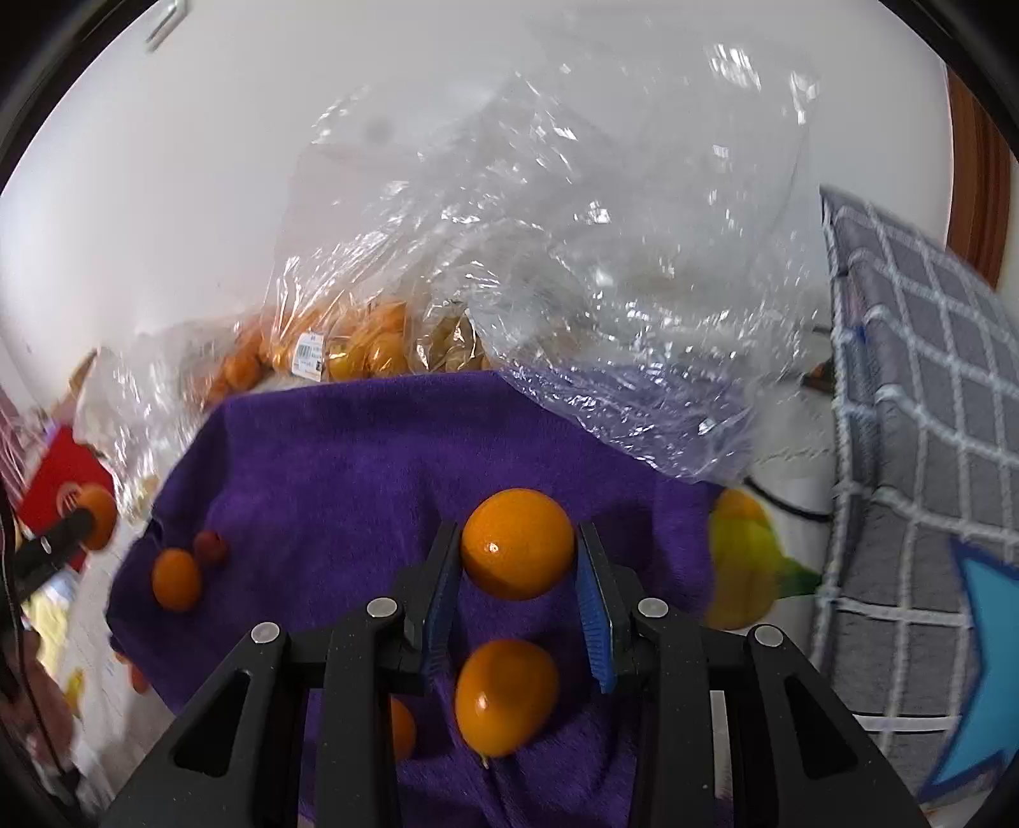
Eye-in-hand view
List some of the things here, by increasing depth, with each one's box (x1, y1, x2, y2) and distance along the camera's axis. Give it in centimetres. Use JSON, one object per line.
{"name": "clear plastic bag", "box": [267, 8, 817, 482], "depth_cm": 17.1}
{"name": "purple cloth", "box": [107, 373, 718, 828], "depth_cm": 20.9}

